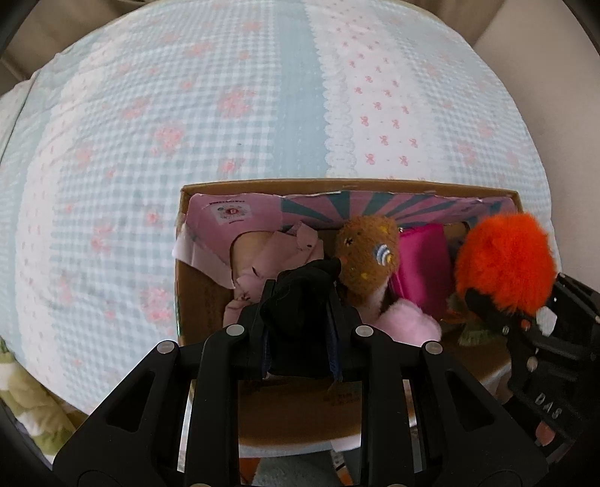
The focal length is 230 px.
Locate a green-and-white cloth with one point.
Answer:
[26, 404]

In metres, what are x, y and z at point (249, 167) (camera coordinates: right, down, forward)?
(-0.060, -0.083, 0.274)

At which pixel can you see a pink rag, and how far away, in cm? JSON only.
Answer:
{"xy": [270, 270], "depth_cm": 20.1}

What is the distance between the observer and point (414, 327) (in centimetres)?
15.5

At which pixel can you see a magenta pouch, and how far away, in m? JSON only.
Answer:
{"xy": [423, 270], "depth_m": 0.195}

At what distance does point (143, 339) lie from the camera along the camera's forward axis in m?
0.209

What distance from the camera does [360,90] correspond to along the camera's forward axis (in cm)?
32.6

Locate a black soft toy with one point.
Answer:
[300, 295]

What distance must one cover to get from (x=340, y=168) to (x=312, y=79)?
17.1 cm

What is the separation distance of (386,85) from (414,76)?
106 mm

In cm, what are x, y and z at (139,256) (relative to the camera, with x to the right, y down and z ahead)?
(-19.2, 2.7, 23.2)

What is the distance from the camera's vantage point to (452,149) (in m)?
0.327

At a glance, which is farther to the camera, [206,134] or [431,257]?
[206,134]

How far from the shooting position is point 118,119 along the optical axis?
265 mm

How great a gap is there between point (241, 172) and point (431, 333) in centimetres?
26.5

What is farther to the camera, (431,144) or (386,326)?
(431,144)

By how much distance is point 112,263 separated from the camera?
0.738 ft

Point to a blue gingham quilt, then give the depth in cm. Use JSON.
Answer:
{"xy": [149, 149], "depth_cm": 26.3}

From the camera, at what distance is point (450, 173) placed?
0.314 metres

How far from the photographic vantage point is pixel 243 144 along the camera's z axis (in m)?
0.280

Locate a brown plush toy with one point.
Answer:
(369,255)

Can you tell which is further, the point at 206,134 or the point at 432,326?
the point at 206,134

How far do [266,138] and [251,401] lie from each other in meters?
0.301
